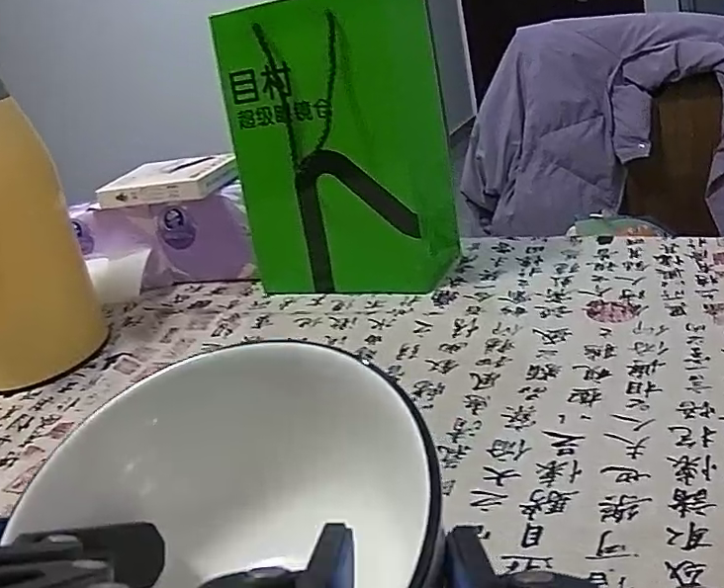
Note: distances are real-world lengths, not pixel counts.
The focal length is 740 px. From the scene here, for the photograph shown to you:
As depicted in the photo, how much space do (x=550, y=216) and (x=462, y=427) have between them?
835 mm

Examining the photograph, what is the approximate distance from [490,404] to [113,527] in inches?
13.02

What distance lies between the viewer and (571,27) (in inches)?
46.96

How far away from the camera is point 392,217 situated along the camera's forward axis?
2.087ft

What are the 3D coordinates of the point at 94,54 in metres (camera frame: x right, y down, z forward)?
(-1.254, -1.142, 3.175)

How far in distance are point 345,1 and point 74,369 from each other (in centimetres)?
40.0

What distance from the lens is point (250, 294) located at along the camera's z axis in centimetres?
72.5

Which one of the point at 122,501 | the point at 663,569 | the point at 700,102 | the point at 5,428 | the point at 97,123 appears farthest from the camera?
the point at 97,123

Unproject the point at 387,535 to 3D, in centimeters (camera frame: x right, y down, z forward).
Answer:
(0.5, 5.4, 15.9)

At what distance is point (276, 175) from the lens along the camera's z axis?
0.664 meters

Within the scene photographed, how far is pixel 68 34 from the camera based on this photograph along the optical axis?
317.7cm

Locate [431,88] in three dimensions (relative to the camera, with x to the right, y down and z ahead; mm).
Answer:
(62, -190, 659)

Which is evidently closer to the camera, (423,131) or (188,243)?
(423,131)

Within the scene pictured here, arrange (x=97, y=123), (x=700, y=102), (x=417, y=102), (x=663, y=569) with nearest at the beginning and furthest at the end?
(x=663, y=569) < (x=417, y=102) < (x=700, y=102) < (x=97, y=123)

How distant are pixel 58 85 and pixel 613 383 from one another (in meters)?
3.477

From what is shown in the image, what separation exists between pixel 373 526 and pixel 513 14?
4988mm

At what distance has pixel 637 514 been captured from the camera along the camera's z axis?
34.6 centimetres

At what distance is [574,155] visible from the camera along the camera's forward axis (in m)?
1.195

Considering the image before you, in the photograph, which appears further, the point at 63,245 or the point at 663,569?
the point at 63,245

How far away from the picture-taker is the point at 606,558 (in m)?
0.323

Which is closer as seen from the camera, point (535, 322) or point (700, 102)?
point (535, 322)

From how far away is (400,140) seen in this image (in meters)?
0.607

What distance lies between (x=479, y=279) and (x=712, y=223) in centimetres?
66.7
